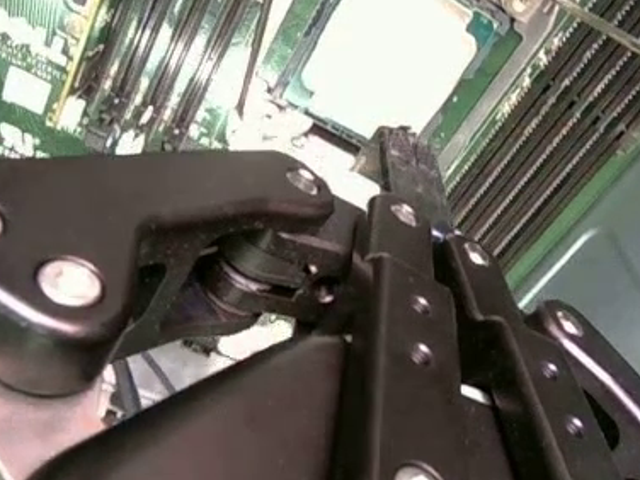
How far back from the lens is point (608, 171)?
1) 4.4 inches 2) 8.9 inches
2)
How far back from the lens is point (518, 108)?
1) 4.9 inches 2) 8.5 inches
2)
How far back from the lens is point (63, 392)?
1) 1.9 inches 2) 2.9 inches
2)
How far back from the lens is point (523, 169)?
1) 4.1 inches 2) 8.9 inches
2)
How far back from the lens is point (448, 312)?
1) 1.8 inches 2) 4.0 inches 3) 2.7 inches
2)
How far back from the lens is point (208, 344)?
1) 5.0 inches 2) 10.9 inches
2)
